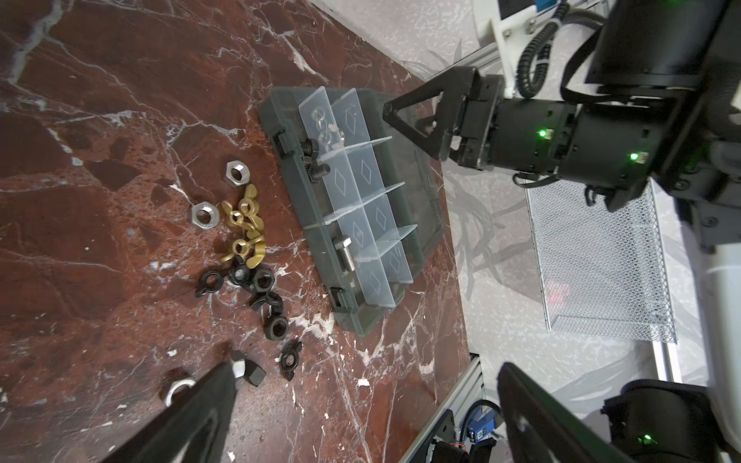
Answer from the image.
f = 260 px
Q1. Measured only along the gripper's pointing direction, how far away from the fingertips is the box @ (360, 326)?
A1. About 18.5 cm, forward only.

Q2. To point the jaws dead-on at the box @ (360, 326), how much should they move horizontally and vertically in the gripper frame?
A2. You'd move 0.8 cm to the left and 16.5 cm down.

